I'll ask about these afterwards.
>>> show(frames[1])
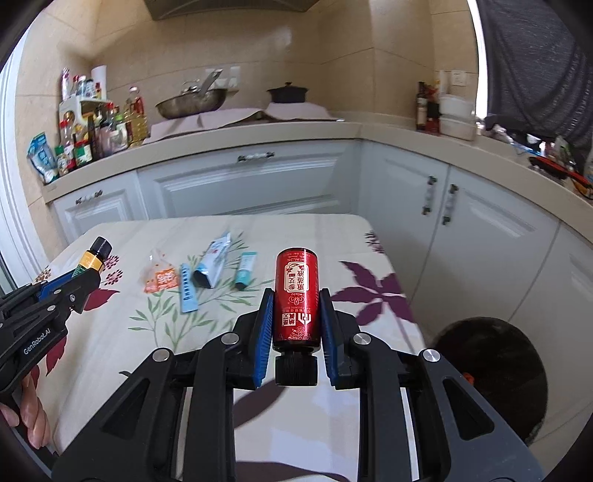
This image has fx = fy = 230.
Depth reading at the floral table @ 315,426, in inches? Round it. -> The camera is 6 inches from the floral table @ 315,426.
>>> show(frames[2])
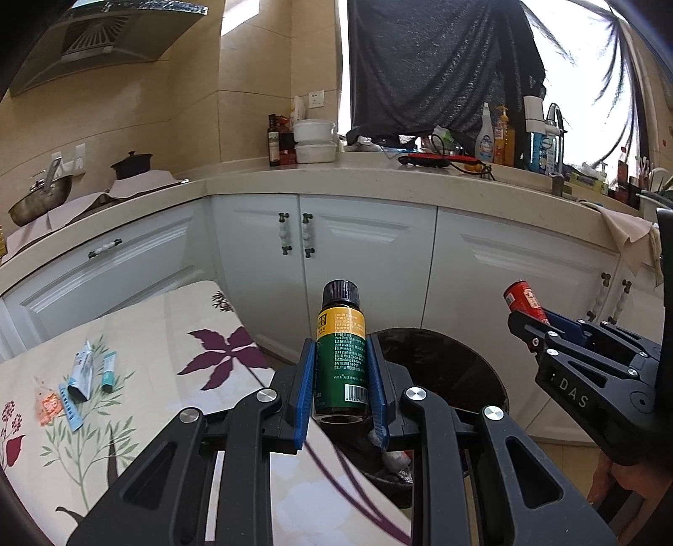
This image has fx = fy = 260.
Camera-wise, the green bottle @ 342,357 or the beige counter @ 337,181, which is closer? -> The green bottle, I think.
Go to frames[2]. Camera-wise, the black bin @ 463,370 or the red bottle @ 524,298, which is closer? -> The red bottle is closest.
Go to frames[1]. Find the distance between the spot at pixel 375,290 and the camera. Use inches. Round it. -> Roughly 11 inches from the viewpoint.
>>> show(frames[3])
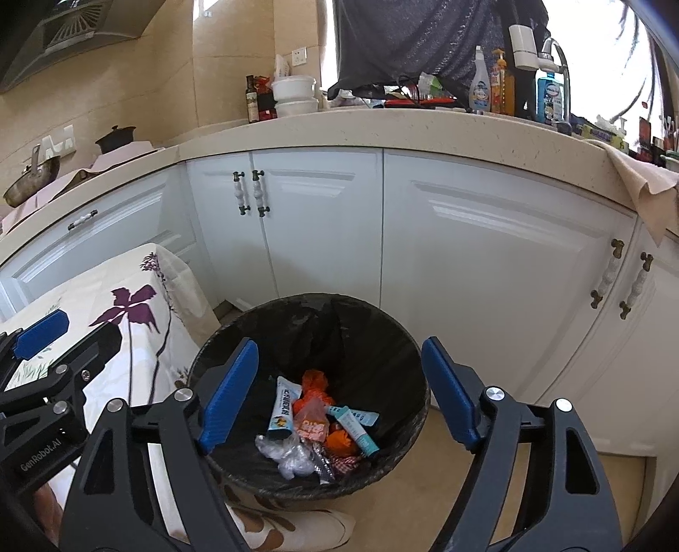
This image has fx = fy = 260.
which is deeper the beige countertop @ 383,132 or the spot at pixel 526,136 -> The more distant is the beige countertop @ 383,132.
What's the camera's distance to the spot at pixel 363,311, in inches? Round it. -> The spot at pixel 363,311 sits about 14 inches away.
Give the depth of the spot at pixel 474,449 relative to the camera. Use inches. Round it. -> It's roughly 2 inches from the lens.
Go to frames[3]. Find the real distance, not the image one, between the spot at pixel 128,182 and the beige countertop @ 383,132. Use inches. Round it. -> ~31 inches
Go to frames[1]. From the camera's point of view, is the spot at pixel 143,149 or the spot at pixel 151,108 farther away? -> The spot at pixel 151,108, it's more distant.
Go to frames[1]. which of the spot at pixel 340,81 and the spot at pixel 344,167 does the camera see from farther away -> That would be the spot at pixel 340,81.
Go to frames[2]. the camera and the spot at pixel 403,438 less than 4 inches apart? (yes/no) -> yes
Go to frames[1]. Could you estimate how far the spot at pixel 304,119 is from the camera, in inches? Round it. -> I'd estimate 28 inches.
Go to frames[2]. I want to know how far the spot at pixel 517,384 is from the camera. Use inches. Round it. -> 20 inches.
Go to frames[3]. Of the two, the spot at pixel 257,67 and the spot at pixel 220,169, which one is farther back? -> The spot at pixel 257,67 is the farther one.
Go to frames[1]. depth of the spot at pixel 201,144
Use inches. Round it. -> Roughly 24 inches.
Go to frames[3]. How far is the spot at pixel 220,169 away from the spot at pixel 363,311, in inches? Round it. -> Looks like 23 inches.
